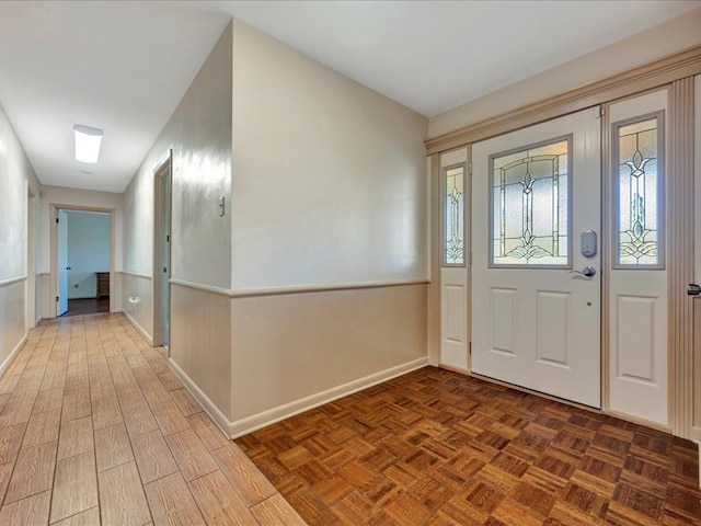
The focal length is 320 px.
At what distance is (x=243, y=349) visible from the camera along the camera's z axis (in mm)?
1891

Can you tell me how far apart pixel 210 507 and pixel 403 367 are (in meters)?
1.88

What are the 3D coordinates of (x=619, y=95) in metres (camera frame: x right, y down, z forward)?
(1.73, -1.07, 2.04)

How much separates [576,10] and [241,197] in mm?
2191

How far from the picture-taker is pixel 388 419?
205 cm

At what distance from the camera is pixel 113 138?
3.68 meters

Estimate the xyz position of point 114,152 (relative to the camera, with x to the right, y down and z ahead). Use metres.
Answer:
(-3.07, -1.43, 4.14)

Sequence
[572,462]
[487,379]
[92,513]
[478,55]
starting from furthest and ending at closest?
[487,379], [478,55], [572,462], [92,513]

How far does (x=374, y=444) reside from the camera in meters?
1.77

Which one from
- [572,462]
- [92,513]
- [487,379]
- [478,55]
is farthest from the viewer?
[487,379]

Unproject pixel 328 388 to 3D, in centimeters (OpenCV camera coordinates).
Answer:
(-16, 91, 230)

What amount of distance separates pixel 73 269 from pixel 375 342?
30.8 feet

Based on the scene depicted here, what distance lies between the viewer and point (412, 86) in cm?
260

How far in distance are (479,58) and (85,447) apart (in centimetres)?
341

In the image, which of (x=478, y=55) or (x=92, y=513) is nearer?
(x=92, y=513)

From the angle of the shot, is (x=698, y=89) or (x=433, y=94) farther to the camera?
(x=433, y=94)

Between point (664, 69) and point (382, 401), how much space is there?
8.92 feet

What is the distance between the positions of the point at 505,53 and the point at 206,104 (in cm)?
210

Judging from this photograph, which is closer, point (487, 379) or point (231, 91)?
point (231, 91)

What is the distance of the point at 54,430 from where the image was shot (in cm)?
190

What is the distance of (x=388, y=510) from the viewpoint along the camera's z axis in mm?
1305

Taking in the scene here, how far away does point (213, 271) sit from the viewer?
211cm

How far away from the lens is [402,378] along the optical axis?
9.05 ft
